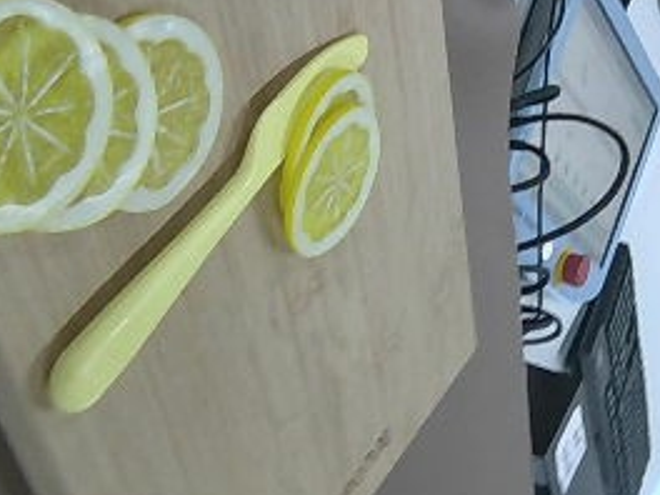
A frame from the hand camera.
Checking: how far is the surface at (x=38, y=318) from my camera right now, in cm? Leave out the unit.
33.7

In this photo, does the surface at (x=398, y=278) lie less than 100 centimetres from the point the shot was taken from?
Yes

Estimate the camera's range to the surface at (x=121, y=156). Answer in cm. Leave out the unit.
33.2

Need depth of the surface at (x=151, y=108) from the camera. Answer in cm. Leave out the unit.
33.7

